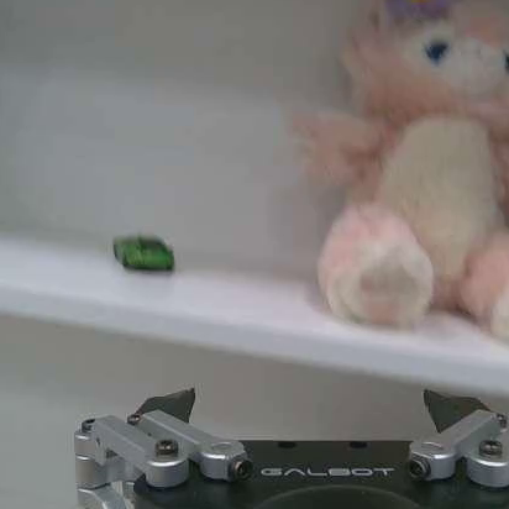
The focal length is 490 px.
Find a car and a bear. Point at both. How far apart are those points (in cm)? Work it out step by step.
Car: pixel (142, 252), depth: about 37.8 cm
Bear: pixel (441, 187), depth: about 36.9 cm
Difference in the image plane: about 23.6 cm
Depth difference = 37.8 - 36.9 = 0.9 cm
Straight-line distance = sqrt(difference in the image plane^2 + depth difference^2) = sqrt(23.6^2 + 0.9^2) = 23.6 cm
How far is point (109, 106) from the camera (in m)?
0.505
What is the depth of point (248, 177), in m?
0.508
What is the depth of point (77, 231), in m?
0.525
